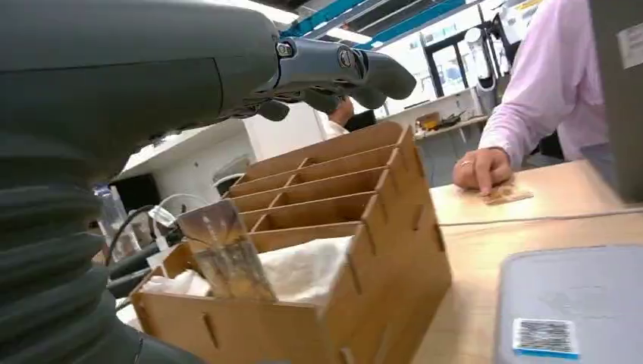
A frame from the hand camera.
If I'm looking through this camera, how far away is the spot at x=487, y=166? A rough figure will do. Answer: 20 inches
